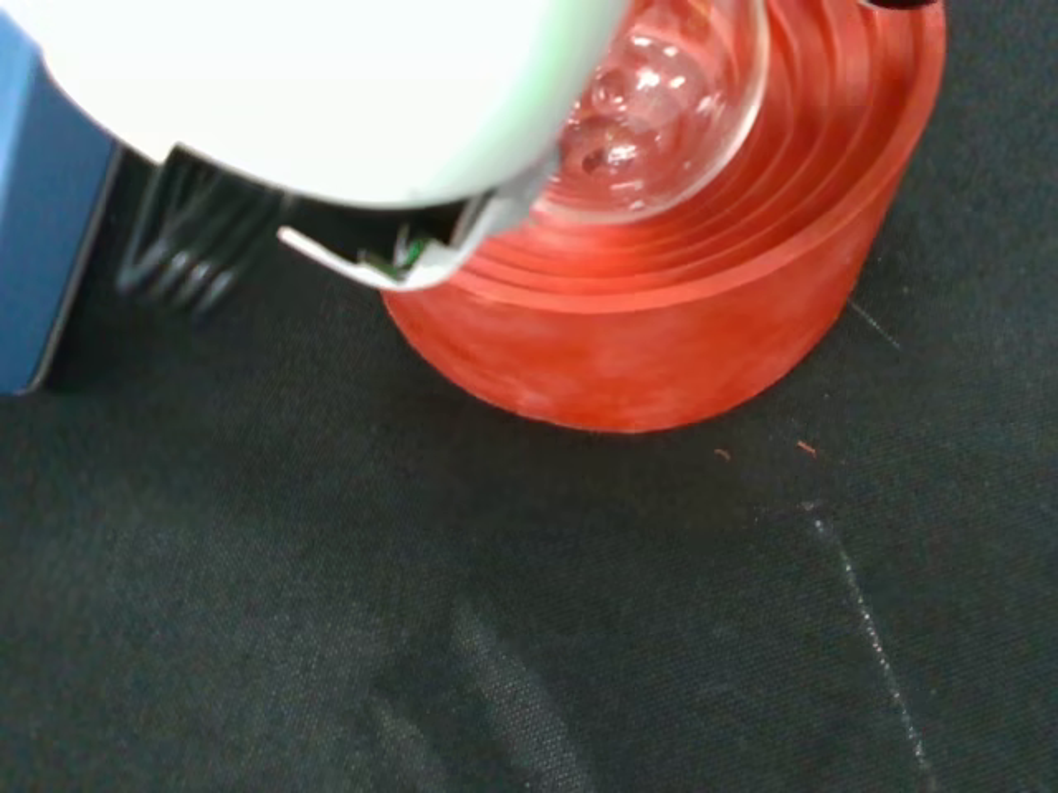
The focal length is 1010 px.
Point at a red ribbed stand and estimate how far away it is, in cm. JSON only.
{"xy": [655, 322], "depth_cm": 13.5}
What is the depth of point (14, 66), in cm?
15.6
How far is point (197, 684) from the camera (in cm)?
16.4
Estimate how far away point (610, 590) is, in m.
0.164
